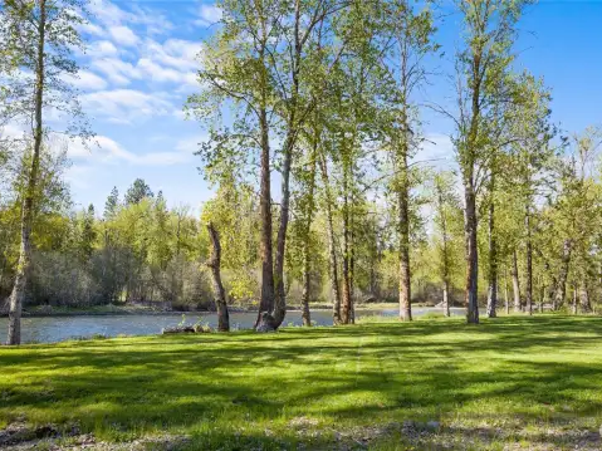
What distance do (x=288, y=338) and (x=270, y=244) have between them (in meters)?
4.97

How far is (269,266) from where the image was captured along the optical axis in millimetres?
20061

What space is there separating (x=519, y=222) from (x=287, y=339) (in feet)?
90.8

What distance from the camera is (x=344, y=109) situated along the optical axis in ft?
66.5

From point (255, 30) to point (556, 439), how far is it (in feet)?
59.5

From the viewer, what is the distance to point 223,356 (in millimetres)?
12064

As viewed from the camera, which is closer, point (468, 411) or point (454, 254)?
point (468, 411)

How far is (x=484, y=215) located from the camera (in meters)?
33.1

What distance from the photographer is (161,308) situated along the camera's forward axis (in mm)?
69205

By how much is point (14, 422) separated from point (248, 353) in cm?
593

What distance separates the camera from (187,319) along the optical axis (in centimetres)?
5346

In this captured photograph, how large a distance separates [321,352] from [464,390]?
4.71 meters

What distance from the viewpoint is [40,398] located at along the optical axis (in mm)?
8351

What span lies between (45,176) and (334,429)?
17271 mm

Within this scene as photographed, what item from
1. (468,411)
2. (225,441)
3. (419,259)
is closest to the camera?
(225,441)

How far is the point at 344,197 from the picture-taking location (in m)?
25.0

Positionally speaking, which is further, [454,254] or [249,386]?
[454,254]

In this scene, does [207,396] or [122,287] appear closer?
[207,396]

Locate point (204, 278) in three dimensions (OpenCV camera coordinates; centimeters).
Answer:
(-1230, 670, 6315)

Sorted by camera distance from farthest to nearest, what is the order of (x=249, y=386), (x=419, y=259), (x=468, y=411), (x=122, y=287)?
1. (x=122, y=287)
2. (x=419, y=259)
3. (x=249, y=386)
4. (x=468, y=411)

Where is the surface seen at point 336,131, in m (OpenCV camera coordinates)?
(1.41, -3.80, 20.24)

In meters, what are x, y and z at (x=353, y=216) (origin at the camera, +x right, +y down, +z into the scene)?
(2.74, -0.46, 26.23)

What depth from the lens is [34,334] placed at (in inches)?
1171
